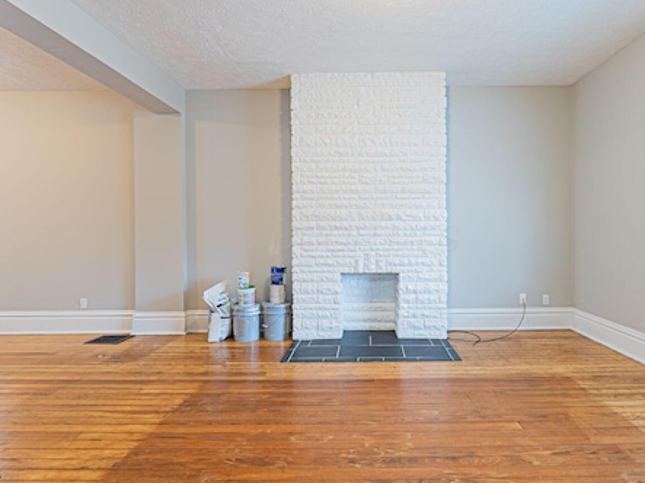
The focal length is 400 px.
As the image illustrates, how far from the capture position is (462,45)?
10.8 ft

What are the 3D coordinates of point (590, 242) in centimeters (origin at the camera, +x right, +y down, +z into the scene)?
(272, 1, 379)

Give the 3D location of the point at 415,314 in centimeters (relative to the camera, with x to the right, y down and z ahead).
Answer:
(98, 76, 407)

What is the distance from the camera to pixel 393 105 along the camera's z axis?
157 inches

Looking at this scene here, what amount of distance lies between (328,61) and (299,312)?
247cm

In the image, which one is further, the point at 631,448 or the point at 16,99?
the point at 16,99

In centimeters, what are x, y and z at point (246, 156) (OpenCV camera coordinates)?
(-81, -94, 454)

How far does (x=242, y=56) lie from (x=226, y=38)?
1.06ft

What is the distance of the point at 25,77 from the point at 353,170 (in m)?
3.42

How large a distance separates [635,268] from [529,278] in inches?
45.7

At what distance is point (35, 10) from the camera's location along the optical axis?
257 cm

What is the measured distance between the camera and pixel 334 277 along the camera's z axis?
13.6 ft

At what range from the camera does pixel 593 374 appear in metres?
2.85

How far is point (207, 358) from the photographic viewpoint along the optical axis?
3671 mm

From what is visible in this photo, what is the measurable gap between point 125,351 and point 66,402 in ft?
3.81

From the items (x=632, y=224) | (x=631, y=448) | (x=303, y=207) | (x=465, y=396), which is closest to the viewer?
(x=631, y=448)

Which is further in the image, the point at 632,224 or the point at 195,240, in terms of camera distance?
the point at 195,240

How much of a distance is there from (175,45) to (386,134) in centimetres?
203

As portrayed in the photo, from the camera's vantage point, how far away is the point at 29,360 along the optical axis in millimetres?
3841

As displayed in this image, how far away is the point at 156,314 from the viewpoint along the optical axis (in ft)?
15.1

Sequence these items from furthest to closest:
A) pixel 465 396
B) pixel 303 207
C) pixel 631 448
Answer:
pixel 303 207 > pixel 465 396 > pixel 631 448

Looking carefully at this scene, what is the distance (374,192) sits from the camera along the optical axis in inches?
160

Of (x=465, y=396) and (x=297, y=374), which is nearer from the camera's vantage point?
(x=465, y=396)
